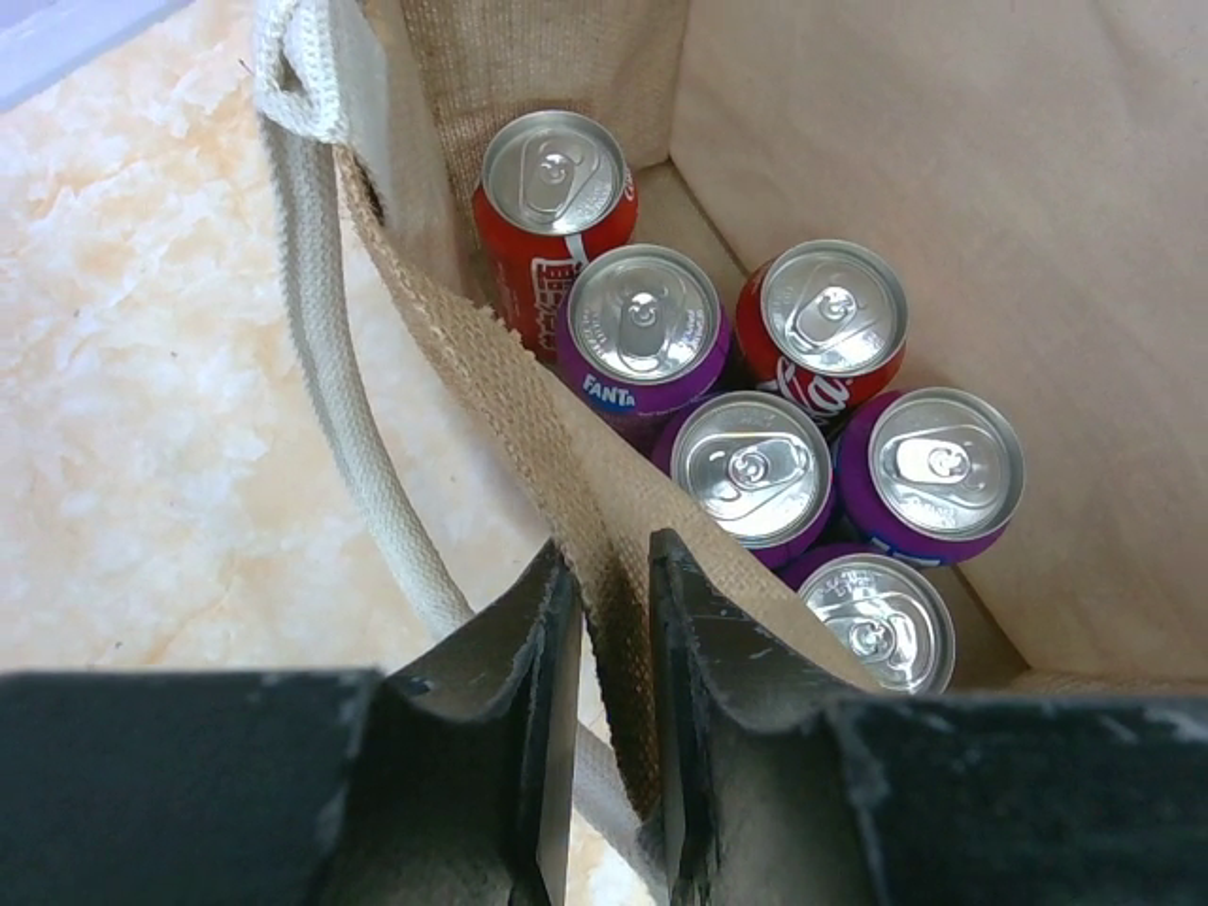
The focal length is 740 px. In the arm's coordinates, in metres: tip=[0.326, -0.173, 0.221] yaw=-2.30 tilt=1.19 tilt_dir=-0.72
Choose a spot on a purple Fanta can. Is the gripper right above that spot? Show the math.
Purple Fanta can: pixel (644, 329)
Going straight down, the gripper lands at: (618, 548)
Gap right in the image ≈ 0.007 m
Gap up in the image ≈ 0.095 m
Image right, in the arm's axes = (cos(yaw), sin(yaw)) = (cos(-2.30), sin(-2.30)) = (-0.666, -0.746)
Image up, in the arm's axes = (-sin(yaw), cos(yaw)) = (0.746, -0.666)
Move = gap right × image right + gap up × image up = 0.007 × (-0.666, -0.746) + 0.095 × (0.746, -0.666) = (0.066, -0.068) m
New position = tip + move = (0.326, -0.173) + (0.066, -0.068) = (0.392, -0.241) m
Distance to move = √(0.066² + (-0.068)²) = 0.095 m
Lined up (within 0.02 m)? 0.095 ≥ 0.02, so no
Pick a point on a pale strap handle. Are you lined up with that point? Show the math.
Pale strap handle: pixel (308, 38)
Going straight down, the gripper lands at: (618, 548)
Gap right in the image ≈ -0.050 m
Gap up in the image ≈ 0.077 m
Image right, in the arm's axes = (cos(yaw), sin(yaw)) = (cos(-2.30), sin(-2.30)) = (-0.666, -0.746)
Image up, in the arm's axes = (-sin(yaw), cos(yaw)) = (0.746, -0.666)
Move = gap right × image right + gap up × image up = -0.050 × (-0.666, -0.746) + 0.077 × (0.746, -0.666) = (0.091, -0.014) m
New position = tip + move = (0.326, -0.173) + (0.091, -0.014) = (0.417, -0.187) m
Distance to move = √(0.091² + (-0.014)²) = 0.092 m
Lined up (within 0.02 m)? 0.092 ≥ 0.02, so no
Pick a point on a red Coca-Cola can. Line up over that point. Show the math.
Red Coca-Cola can: pixel (555, 199)
Going straight down, the gripper lands at: (618, 548)
Gap right in the image ≈ -0.026 m
Gap up in the image ≈ 0.146 m
Image right, in the arm's axes = (cos(yaw), sin(yaw)) = (cos(-2.30), sin(-2.30)) = (-0.666, -0.746)
Image up, in the arm's axes = (-sin(yaw), cos(yaw)) = (0.746, -0.666)
Move = gap right × image right + gap up × image up = -0.026 × (-0.666, -0.746) + 0.146 × (0.746, -0.666) = (0.126, -0.078) m
New position = tip + move = (0.326, -0.173) + (0.126, -0.078) = (0.452, -0.251) m
Distance to move = √(0.126² + (-0.078)²) = 0.148 m
Already lined up (within 0.02 m)? 0.148 ≥ 0.02, so no
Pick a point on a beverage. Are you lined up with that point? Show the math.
Beverage: pixel (929, 461)
Going straight down, the gripper lands at: (618, 548)
Gap right in the image ≈ 0.103 m
Gap up in the image ≈ 0.047 m
Image right, in the arm's axes = (cos(yaw), sin(yaw)) = (cos(-2.30), sin(-2.30)) = (-0.666, -0.746)
Image up, in the arm's axes = (-sin(yaw), cos(yaw)) = (0.746, -0.666)
Move = gap right × image right + gap up × image up = 0.103 × (-0.666, -0.746) + 0.047 × (0.746, -0.666) = (-0.034, -0.108) m
New position = tip + move = (0.326, -0.173) + (-0.034, -0.108) = (0.292, -0.281) m
Distance to move = √((-0.034)² + (-0.108)²) = 0.113 m
Lined up (within 0.02 m)? 0.113 ≥ 0.02, so no
